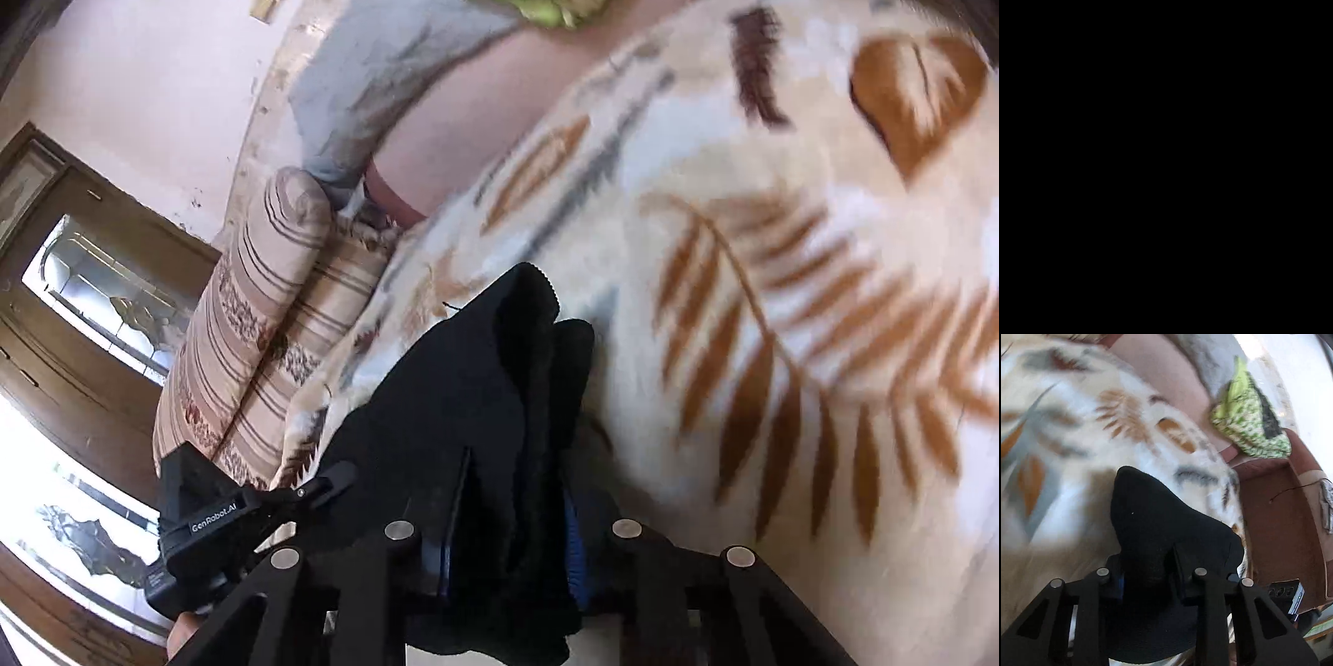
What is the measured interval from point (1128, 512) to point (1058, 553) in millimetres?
66

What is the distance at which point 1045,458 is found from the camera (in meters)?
0.106

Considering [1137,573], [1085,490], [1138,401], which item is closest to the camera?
[1137,573]

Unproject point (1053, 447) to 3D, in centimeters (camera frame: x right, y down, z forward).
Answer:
(-10.6, -5.1, 11.5)

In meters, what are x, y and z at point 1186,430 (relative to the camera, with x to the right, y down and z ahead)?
(0.061, -0.207, 0.440)

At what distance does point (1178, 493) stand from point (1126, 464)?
0.366 ft

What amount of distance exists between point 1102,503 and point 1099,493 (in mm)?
10

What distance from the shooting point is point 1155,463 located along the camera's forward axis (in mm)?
243

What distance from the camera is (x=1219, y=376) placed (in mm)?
414

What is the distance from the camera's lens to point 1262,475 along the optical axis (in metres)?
0.746

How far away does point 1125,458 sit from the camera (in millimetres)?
193

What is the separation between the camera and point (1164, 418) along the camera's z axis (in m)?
0.348

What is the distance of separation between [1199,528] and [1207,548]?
0.023 metres

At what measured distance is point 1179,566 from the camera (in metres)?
0.093

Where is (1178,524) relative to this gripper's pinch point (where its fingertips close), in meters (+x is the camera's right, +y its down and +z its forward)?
(0.023, -0.015, 0.006)

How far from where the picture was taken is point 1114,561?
9.2cm

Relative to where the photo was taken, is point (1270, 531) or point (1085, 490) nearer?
point (1085, 490)

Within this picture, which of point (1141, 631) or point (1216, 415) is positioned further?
point (1216, 415)

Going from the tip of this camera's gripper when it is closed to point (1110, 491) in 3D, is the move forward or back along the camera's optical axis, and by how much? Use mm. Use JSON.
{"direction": "forward", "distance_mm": 29}

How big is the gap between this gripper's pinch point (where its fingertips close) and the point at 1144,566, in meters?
0.029

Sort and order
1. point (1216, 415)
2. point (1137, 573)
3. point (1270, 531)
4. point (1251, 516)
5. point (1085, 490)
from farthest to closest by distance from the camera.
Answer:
point (1251, 516)
point (1270, 531)
point (1216, 415)
point (1085, 490)
point (1137, 573)

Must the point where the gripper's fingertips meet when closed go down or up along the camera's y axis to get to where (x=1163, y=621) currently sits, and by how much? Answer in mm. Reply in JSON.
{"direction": "down", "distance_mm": 53}

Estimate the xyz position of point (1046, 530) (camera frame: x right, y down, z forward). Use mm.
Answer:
(-91, 23, 93)

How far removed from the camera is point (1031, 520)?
0.277 feet

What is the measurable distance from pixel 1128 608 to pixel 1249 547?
621 mm

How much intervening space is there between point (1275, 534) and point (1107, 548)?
0.662 m

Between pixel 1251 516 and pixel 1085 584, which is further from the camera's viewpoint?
pixel 1251 516
